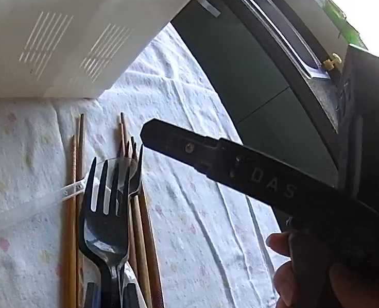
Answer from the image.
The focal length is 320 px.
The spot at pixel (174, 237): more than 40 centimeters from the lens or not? no
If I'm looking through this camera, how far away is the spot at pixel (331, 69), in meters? approx. 1.053 meters
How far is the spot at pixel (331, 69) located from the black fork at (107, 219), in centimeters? approx. 112.8 centimeters
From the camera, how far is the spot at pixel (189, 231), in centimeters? approx. 30.1 centimeters
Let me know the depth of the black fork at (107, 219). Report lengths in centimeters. approx. 14.2 centimeters
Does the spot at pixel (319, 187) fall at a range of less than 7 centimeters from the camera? no
